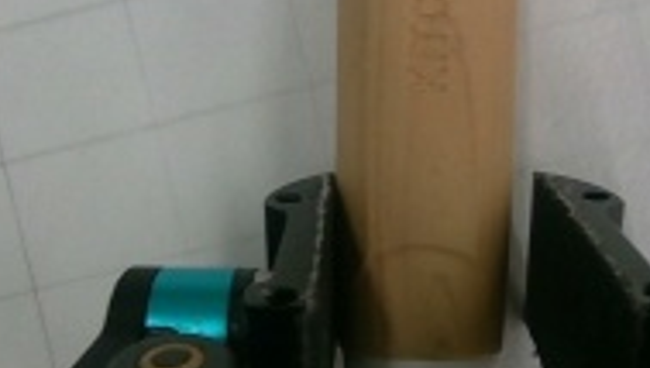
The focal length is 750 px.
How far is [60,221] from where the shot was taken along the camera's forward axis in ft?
0.374

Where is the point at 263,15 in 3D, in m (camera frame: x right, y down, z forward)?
(-0.009, -0.025, 0.112)

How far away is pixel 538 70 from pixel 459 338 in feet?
0.146

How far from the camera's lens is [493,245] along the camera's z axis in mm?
85

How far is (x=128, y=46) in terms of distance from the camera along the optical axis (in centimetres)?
11.3

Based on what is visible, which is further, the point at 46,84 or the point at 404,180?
the point at 46,84

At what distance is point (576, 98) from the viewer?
0.352 ft

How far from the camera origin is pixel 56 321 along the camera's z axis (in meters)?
0.114

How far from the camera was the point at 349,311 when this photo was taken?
0.285ft

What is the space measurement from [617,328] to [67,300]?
0.080 metres

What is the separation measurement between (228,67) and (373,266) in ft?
0.140

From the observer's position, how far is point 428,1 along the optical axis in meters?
0.086

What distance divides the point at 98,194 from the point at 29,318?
22 millimetres

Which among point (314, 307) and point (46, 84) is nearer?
point (314, 307)

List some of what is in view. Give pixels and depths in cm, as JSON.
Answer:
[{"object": "wooden handle", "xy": [428, 18], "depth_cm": 8.6}]

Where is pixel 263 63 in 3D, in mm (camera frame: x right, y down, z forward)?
(-9, -18, 112)

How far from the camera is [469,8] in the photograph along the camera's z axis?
86mm
